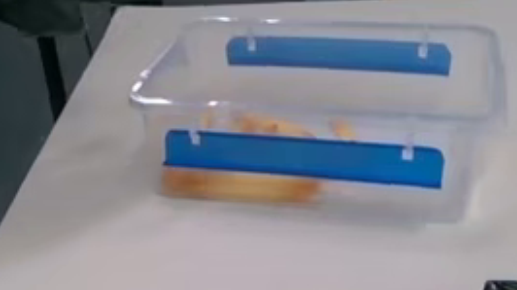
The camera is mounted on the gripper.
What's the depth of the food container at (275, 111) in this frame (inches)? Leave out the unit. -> 16.1
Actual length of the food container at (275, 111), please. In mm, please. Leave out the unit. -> 191
